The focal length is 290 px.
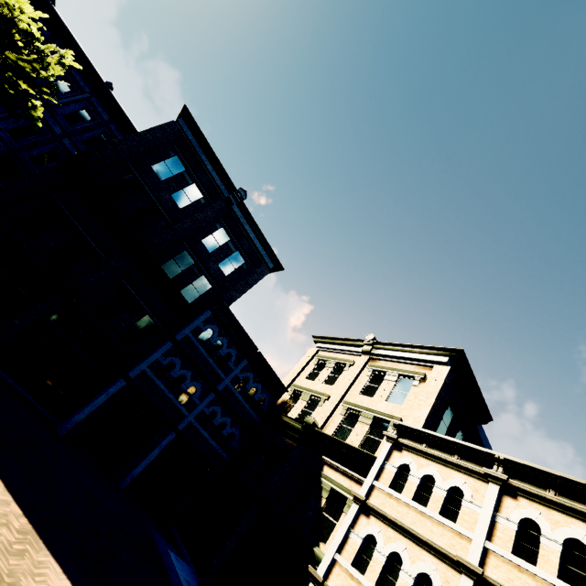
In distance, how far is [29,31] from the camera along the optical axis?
36.4ft

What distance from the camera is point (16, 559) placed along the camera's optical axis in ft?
18.7

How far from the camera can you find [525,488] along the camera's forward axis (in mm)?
9109

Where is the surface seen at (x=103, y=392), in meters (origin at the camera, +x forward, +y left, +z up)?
(14.47, 9.38, -4.91)

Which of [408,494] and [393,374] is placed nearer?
[408,494]

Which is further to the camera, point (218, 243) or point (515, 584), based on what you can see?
point (218, 243)

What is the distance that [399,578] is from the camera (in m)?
9.01

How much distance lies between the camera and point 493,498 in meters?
9.33

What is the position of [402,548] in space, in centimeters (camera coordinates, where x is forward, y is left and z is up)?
(955, -357, -835)

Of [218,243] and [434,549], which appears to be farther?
[218,243]

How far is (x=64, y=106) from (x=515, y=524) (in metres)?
29.0

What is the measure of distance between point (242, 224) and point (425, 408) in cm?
1535

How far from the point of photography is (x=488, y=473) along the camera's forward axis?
32.3 feet

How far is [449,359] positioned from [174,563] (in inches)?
616

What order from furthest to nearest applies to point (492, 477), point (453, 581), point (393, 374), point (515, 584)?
point (393, 374) > point (492, 477) > point (453, 581) > point (515, 584)

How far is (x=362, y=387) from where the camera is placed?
17625mm

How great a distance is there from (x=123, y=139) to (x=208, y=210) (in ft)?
18.3

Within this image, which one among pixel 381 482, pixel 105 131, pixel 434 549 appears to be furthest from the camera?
pixel 105 131

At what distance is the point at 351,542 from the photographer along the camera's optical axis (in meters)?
10.5

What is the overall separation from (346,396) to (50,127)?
23.7m

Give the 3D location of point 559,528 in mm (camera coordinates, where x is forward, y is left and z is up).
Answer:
(8133, -7408, -6544)

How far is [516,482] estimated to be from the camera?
9.30 metres

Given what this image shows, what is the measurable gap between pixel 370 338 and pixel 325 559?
1213cm
